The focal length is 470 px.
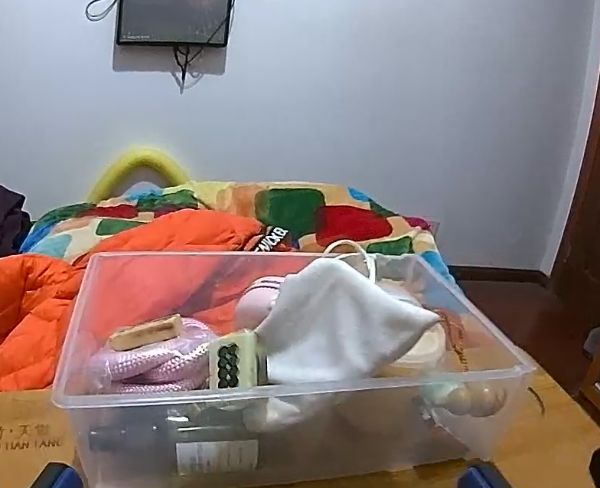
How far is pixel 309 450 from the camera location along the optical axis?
0.739 feet

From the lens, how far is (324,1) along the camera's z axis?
168.8 cm

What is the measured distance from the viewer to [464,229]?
90.17 inches

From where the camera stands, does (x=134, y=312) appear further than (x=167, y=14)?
No

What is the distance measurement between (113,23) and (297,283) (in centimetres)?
166.2

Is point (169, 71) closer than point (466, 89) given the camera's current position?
Yes

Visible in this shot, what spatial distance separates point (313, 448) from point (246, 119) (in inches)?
66.63

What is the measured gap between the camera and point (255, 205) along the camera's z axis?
42.13 inches

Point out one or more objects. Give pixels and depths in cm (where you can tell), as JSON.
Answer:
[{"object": "clear plastic bin", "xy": [494, 412]}, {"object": "pink rope", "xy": [150, 362]}, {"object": "white cloth", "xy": [341, 316], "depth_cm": 23.0}, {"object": "green-dotted tile", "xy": [236, 366], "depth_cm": 23.4}]

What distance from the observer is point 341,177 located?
2.00 metres

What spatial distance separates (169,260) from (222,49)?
5.072 ft

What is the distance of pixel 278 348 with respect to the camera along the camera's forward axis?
239 mm

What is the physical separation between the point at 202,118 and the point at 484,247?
1555 mm

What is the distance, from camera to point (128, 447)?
19.4 centimetres

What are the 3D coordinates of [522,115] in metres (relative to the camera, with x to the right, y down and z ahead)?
(1.096, -0.681, 2.106)

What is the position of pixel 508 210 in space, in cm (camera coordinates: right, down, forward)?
(109.1, -21.3, 230.7)

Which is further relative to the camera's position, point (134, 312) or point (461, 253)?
point (461, 253)

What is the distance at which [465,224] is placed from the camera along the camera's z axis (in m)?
2.28
